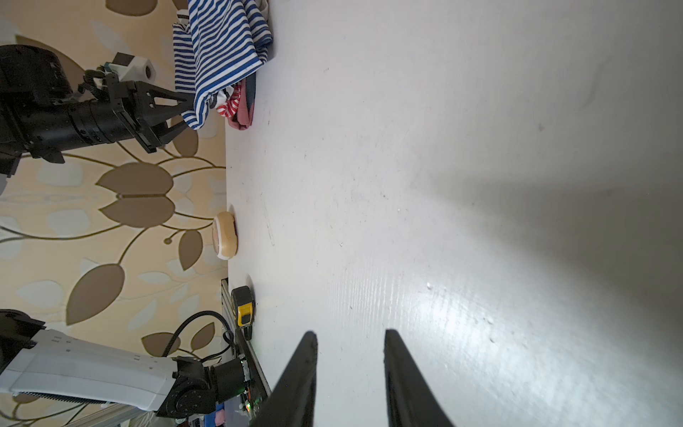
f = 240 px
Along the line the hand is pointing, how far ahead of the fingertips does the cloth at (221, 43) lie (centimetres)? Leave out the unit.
33.1

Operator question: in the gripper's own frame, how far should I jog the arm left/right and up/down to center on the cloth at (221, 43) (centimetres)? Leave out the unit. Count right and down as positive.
-17.5, -13.4

